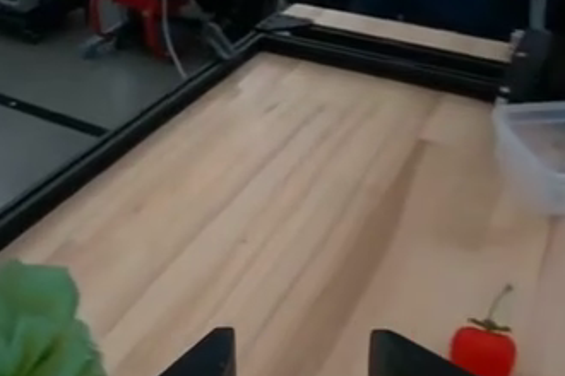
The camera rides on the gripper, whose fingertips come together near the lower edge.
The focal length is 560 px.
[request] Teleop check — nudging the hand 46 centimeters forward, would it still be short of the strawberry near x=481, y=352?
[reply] nope
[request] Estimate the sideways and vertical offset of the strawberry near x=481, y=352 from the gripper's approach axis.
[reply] 13.0 centimeters right, 11.3 centimeters down
